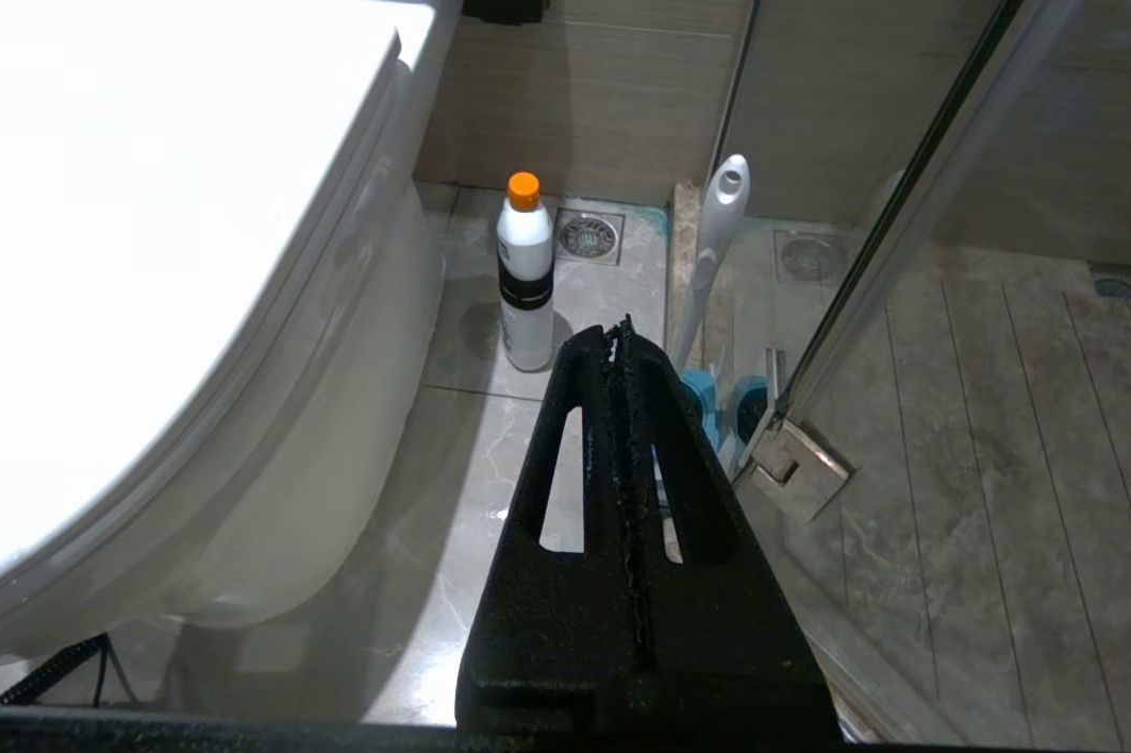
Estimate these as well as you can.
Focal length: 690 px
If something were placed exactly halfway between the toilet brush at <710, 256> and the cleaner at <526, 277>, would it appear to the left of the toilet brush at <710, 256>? yes
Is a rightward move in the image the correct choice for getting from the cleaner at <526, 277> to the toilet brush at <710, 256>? yes
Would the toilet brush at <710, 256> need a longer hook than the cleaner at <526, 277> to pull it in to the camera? no
